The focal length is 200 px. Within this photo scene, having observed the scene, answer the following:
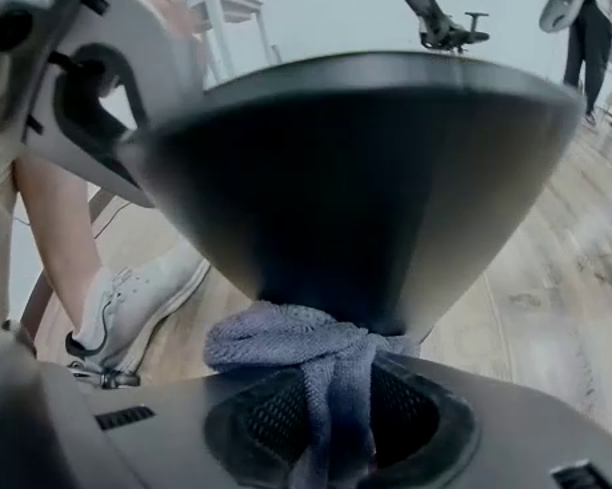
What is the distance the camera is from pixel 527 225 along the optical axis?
9.56 inches

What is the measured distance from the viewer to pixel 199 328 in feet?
0.973

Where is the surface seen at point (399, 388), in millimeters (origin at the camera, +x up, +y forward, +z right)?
(-58, 63, 35)

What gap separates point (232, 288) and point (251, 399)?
0.290 meters

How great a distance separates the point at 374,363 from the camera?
8.1cm

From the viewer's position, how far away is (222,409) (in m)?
0.051

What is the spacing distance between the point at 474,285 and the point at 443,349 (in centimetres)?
10.6

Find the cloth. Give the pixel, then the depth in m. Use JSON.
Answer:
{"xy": [300, 349], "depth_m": 0.081}

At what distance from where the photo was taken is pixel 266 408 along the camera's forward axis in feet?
0.191

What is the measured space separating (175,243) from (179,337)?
0.225 m

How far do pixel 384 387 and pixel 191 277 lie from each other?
358 mm

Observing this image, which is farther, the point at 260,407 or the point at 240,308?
the point at 240,308

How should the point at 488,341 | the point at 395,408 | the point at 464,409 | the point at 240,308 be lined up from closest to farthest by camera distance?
the point at 464,409 → the point at 395,408 → the point at 488,341 → the point at 240,308

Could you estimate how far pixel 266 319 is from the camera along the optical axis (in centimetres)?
9.0

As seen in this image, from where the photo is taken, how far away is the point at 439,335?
0.643 feet

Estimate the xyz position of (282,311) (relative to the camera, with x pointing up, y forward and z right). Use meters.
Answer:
(-0.032, 0.094, -0.012)

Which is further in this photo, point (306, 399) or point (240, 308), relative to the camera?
point (240, 308)

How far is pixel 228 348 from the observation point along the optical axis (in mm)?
83
